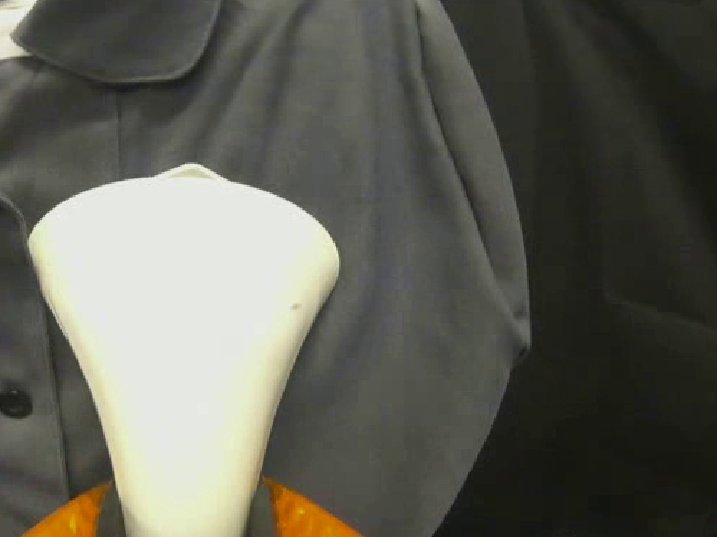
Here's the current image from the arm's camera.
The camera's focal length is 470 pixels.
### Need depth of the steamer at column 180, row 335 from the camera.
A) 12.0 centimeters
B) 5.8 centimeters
A

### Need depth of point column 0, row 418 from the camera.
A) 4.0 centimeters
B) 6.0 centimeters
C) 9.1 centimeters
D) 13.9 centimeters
D

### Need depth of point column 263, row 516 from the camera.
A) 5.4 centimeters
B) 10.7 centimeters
B

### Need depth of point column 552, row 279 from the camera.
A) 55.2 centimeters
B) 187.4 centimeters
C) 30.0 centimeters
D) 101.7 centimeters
D

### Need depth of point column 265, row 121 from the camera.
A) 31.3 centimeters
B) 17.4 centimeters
B

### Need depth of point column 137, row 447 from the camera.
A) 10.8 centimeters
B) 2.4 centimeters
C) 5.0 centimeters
A

